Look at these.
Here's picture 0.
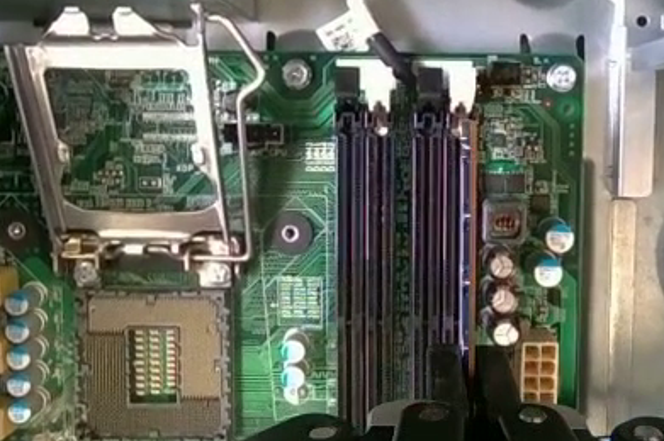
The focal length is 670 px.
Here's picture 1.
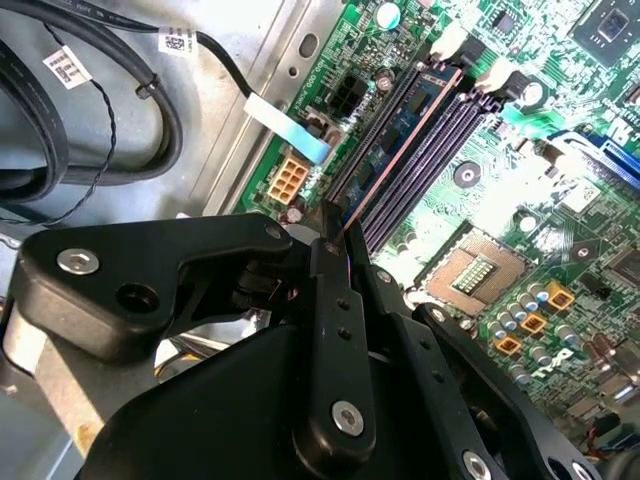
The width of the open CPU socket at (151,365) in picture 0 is 0.040 metres.
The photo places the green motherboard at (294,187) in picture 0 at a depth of 0.184 metres.
